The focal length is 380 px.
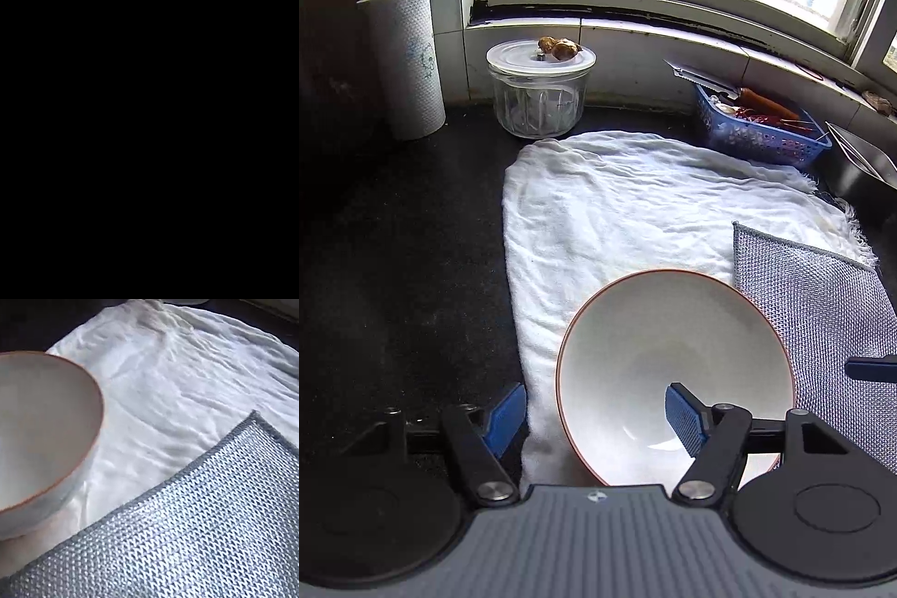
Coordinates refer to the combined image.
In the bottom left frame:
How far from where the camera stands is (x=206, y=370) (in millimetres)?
306

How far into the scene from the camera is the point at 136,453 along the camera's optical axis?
24.1 cm

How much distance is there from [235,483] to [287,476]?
0.04 m

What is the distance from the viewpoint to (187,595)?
0.576ft

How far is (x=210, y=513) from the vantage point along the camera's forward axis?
21.0 centimetres

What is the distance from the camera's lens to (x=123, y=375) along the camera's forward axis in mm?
294

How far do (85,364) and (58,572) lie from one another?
7.00 inches

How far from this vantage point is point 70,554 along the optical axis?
0.19 metres

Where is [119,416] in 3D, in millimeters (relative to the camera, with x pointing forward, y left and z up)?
(264, 20, 22)

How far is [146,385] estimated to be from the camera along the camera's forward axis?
28.7 cm

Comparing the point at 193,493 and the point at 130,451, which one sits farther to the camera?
the point at 130,451

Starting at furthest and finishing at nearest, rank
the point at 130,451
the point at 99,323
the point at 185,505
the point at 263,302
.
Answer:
the point at 263,302, the point at 99,323, the point at 130,451, the point at 185,505

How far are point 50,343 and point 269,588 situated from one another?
27.0cm

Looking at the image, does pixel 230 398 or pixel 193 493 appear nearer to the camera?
pixel 193 493

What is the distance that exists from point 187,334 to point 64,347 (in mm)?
111

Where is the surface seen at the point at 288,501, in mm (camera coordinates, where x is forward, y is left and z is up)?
(219, -84, -29)

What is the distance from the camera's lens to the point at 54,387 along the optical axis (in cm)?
20.5

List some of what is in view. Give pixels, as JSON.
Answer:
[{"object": "silver mesh scrubbing cloth", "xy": [207, 562]}]
